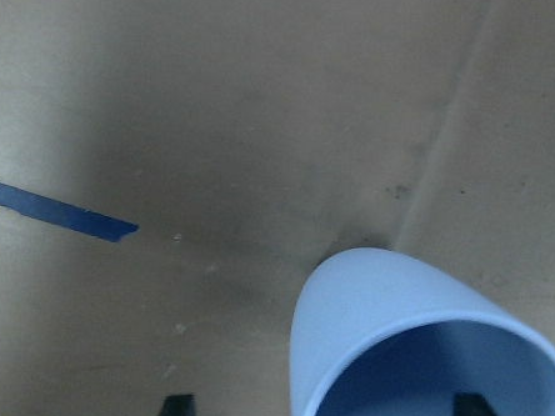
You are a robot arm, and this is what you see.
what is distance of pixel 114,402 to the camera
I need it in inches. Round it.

10in

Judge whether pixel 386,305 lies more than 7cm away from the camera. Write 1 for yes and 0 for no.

1

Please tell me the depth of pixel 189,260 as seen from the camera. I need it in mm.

246mm

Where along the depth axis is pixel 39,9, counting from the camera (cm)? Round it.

22cm

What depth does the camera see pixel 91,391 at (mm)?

256mm

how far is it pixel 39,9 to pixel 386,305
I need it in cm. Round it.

17cm

